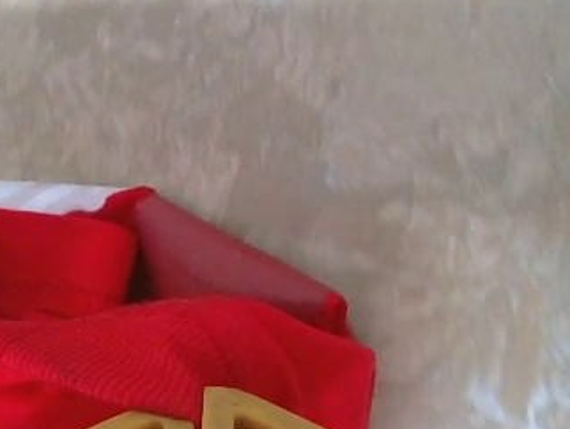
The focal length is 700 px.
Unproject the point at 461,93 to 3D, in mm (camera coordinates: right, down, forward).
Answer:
(29, -20, 120)

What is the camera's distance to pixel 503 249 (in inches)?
4.78

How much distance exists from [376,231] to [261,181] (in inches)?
0.96

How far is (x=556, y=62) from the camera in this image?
11.4 centimetres

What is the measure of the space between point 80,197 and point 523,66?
0.09m

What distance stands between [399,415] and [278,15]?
0.08 m

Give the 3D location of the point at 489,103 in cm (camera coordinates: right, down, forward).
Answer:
(3.3, -1.8, 11.9)

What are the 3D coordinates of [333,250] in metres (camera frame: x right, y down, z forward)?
(0.009, 0.007, 0.134)

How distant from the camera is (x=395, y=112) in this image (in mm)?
125

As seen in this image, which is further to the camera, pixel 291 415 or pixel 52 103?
pixel 52 103

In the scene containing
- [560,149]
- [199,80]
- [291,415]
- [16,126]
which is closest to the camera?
[291,415]

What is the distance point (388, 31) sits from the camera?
4.85 inches

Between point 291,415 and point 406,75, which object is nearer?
point 291,415

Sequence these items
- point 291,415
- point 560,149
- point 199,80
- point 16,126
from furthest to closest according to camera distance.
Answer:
point 16,126, point 199,80, point 560,149, point 291,415

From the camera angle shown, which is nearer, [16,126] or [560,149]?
[560,149]

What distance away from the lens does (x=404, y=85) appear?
0.12 metres

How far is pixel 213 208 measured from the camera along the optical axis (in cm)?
14.3

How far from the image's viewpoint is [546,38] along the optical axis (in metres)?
0.11

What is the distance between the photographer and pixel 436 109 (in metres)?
0.12

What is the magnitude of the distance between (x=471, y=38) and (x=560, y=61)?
14mm

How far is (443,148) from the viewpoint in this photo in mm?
123

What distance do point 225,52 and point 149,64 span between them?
18 mm
